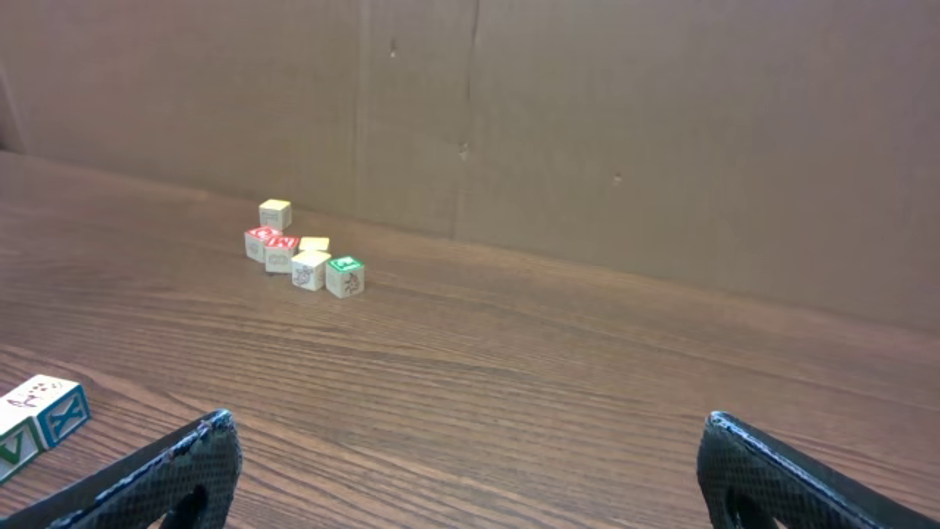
The white block at [309, 263], left of the hand or right of it?
left
The white block at [309, 263] is how far from the camera? Measure in millimeters. Just the number.
483
